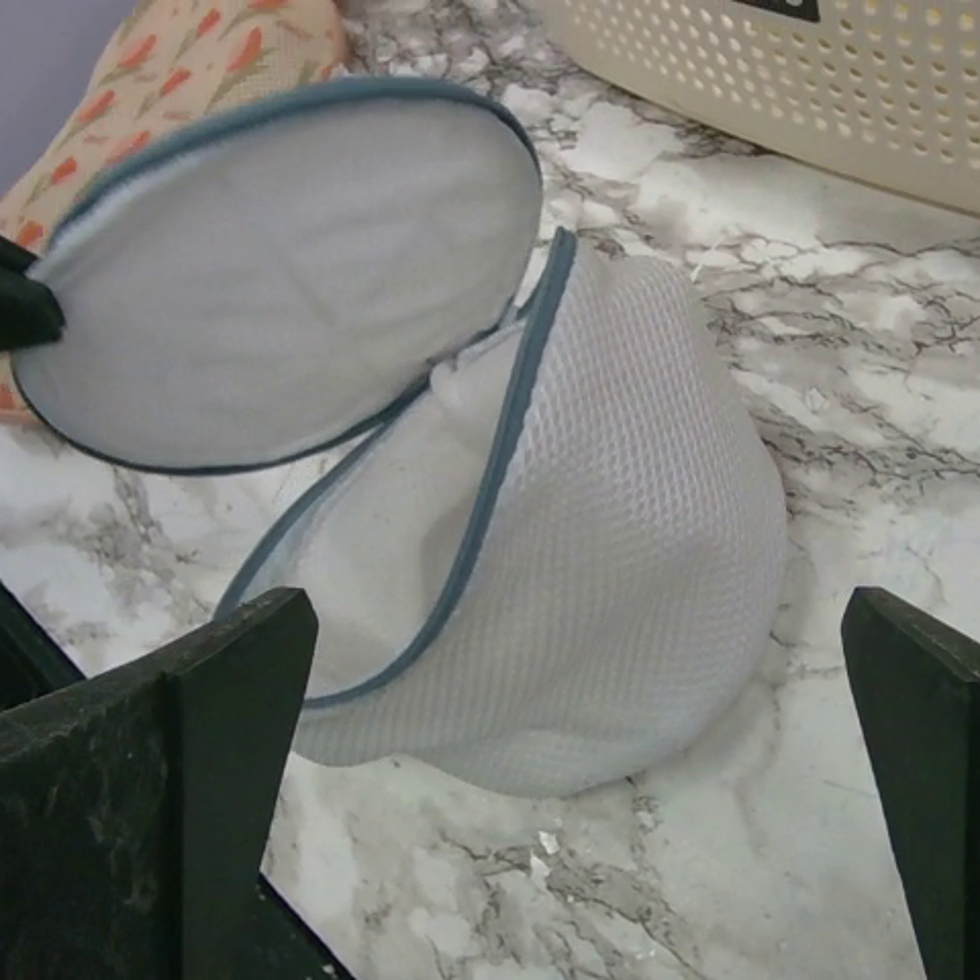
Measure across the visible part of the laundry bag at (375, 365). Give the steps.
Real span ≈ 22.0 cm
Opposite edges: (190, 126), (675, 751)
Span in the image = √((675 − 190)² + (751 − 126)²) = 791 px
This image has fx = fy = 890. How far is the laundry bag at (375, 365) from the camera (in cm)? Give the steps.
Distance = focal length × real span ÷ span in the image = 890 × 22.0 ÷ 791 = 24.8 cm
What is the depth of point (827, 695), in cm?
29.9
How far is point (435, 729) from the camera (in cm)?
24.9
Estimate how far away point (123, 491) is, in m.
0.476
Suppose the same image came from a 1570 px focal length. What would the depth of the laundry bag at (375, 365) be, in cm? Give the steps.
Distance = focal length × real span ÷ span in the image = 1570 × 22.0 ÷ 791 = 43.7 cm
